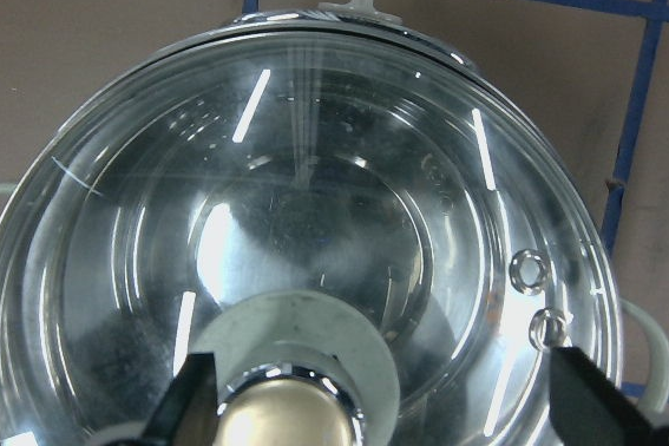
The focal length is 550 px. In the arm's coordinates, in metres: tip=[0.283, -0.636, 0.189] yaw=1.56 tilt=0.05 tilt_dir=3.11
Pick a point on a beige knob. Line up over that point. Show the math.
Beige knob: at (288, 404)
Where the gripper would land: (377, 348)
Error right in the image ≈ -0.026 m
Error up in the image ≈ -0.004 m
Image right, in the arm's axes = (cos(yaw), sin(yaw)) = (cos(1.56), sin(1.56)) = (0.011, 1.000)
Image up, in the arm's axes = (-sin(yaw), cos(yaw)) = (-1.000, 0.011)
Move = error right × image right + error up × image up = -0.026 × (0.011, 1.000) + (-0.004) × (-1.000, 0.011) = (0.004, -0.026) m
Goal = tip + move = (0.283, -0.636) + (0.004, -0.026) = (0.287, -0.662) m
Length of the move = √(0.004² + (-0.026)²) = 0.026 m
Lined up before the move (within 0.02 m)? 0.026 ≥ 0.02, so no
